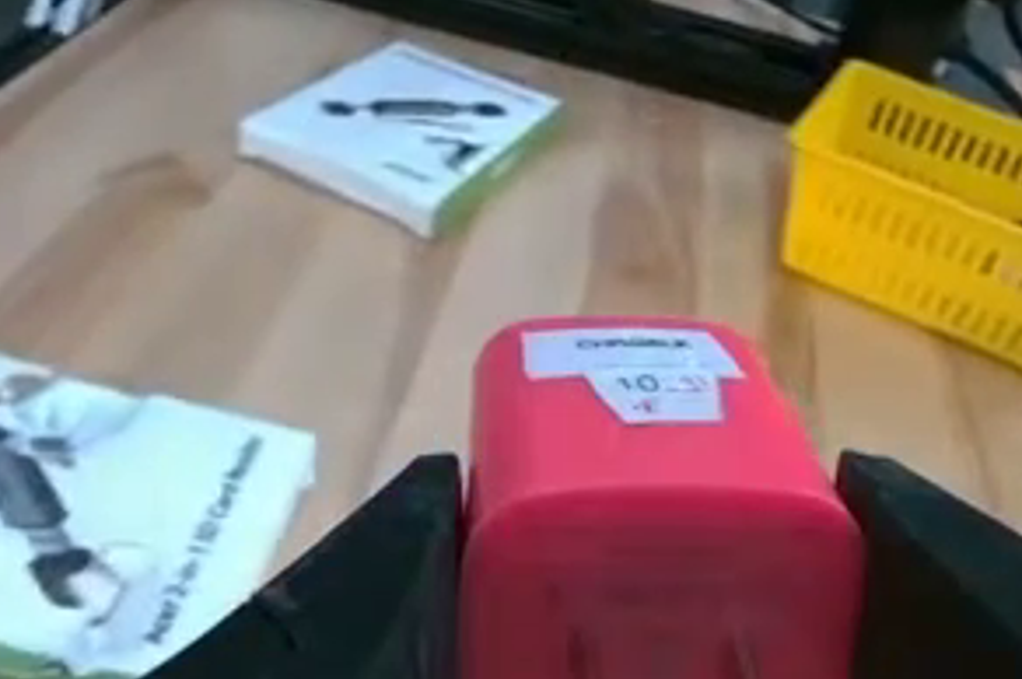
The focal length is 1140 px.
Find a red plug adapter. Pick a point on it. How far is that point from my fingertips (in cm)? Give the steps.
Where the fingertips would meet: pixel (672, 519), depth ≈ 10.9 cm
Red plug adapter: pixel (663, 540), depth ≈ 8.9 cm
Forward = object depth − fingertip depth = 8.9 − 10.9 = -2.0 cm
Right of the fingertips ≈ -0.3 cm
Down from the fingertips ≈ -0.2 cm
Total distance = √(forward² + right² + down²) = √((-2.0)² + (-0.3)² + (-0.2)²) = 2.0 cm
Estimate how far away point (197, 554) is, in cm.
24.9
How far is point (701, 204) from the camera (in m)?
0.474
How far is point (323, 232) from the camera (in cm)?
39.2
